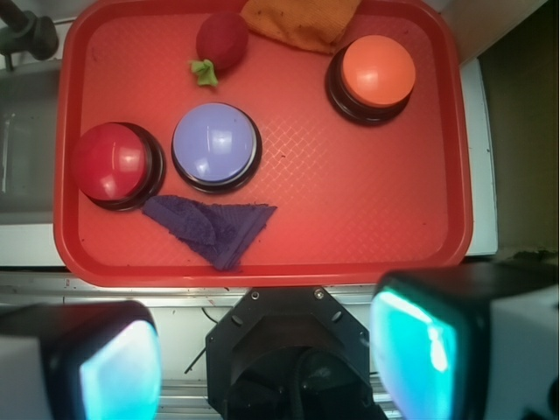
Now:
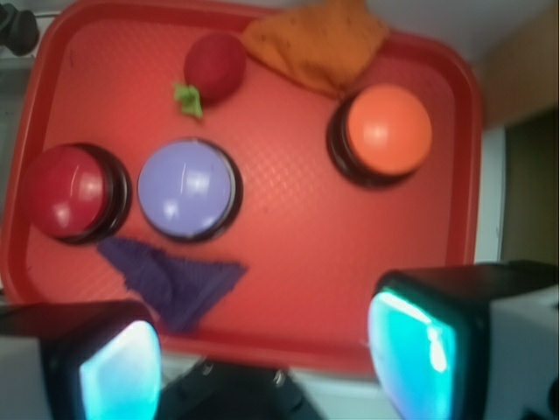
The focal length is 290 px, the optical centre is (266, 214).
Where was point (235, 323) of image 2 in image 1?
[272, 257]
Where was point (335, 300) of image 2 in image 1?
[355, 226]
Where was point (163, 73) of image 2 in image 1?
[177, 55]
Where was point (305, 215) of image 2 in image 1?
[318, 157]
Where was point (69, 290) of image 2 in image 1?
[121, 253]
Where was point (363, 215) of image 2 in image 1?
[368, 150]
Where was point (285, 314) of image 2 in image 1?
[314, 243]
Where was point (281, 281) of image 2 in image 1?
[306, 215]
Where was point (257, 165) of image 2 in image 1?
[270, 120]
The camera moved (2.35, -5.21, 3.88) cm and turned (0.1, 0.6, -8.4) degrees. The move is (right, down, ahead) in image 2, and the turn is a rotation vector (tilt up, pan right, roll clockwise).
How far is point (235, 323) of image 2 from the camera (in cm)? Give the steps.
Match in image 1: (272, 257)
Lens distortion: small
With the camera's turn undone = (272, 257) rotated by (-0.1, -0.6, 8.4) degrees = (263, 258)
Shift in y = 258 - 323 = -65 px
Pixels from centre = 258 - 214 = 44 px
Depth = (focal length * move down - pixels from centre * move ahead) / shift = (290 * (-5.21) - 44 * 3.88) / (-65) = (-1510.9 - 170.72) / (-65) = -1681.62 / (-65) = 25.9 cm
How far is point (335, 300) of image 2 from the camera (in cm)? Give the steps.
Match in image 1: (355, 226)
Lens distortion: small
With the camera's turn undone = (355, 226) rotated by (-0.1, -0.6, 8.4) degrees = (349, 239)
Shift in y = 239 - 300 = -61 px
Pixels from centre = 239 - 214 = 25 px
Depth = (focal length * move down - pixels from centre * move ahead) / shift = (290 * (-5.21) - 25 * 3.88) / (-61) = (-1510.9 - 97) / (-61) = -1607.9 / (-61) = 26.4 cm
